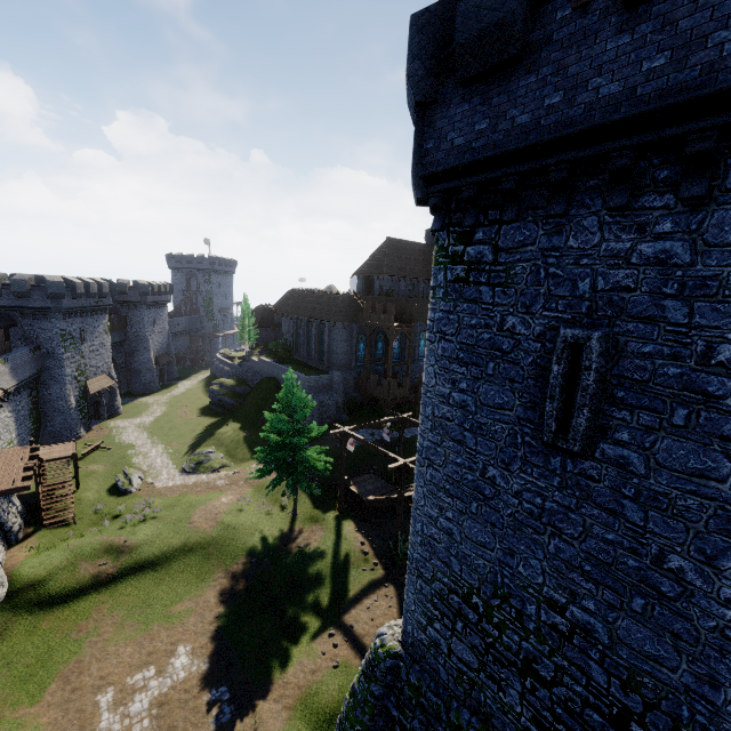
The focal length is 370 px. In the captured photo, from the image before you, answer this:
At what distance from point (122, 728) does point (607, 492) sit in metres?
19.6

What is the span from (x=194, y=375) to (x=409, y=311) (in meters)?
47.8

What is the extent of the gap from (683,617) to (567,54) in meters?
9.79

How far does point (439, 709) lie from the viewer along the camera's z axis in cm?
1043

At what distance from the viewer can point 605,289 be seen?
21.7ft

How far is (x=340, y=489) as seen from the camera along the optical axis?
2694 centimetres

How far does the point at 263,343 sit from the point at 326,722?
5385cm

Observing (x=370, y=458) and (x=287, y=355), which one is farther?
(x=287, y=355)

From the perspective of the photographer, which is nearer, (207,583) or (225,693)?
(225,693)

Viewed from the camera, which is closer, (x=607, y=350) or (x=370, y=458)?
(x=607, y=350)

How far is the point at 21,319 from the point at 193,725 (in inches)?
1591

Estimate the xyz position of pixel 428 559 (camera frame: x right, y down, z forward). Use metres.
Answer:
(1.85, 5.66, 10.69)

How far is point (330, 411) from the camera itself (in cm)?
4206

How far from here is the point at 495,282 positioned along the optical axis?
830 centimetres

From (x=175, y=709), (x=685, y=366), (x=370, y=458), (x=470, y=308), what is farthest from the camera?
(x=370, y=458)

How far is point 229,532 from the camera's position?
81.6 ft

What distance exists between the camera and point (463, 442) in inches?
369

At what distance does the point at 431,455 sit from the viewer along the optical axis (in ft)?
33.7

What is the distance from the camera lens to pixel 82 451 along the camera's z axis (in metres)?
36.3

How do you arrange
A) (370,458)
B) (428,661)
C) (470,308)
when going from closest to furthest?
(470,308)
(428,661)
(370,458)

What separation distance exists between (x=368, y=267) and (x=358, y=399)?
761 inches

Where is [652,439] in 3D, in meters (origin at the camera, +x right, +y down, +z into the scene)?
(4.90, 1.26, 6.24)

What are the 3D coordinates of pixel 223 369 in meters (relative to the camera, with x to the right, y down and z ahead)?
(-24.05, 0.68, 61.81)
